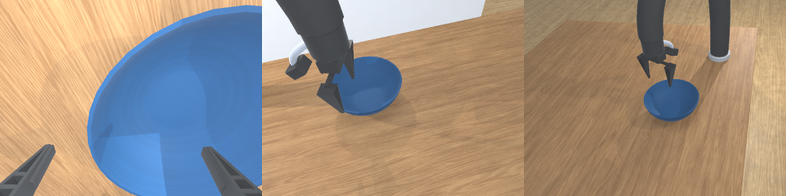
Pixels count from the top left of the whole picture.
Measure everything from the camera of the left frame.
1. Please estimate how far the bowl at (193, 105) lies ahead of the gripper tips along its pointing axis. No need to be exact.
approximately 3 inches
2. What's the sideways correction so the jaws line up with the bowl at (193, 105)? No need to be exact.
right by 3 inches
